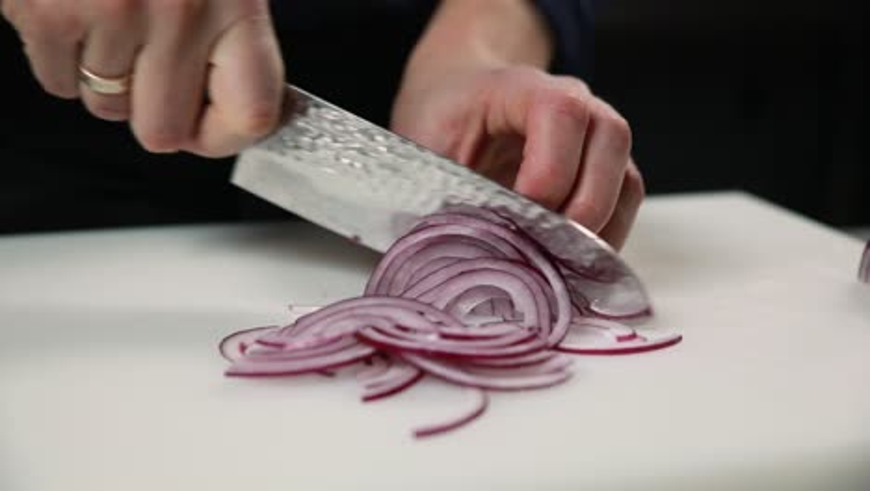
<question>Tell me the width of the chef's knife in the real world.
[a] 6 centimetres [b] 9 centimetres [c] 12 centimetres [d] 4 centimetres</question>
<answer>d</answer>
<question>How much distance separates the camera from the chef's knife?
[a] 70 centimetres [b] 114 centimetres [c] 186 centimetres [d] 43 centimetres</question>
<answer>a</answer>
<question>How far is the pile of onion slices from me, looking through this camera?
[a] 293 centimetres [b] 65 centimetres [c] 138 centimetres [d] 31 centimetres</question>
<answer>b</answer>
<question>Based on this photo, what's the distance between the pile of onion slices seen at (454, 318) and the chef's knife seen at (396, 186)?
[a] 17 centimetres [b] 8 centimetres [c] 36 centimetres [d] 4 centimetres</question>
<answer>b</answer>
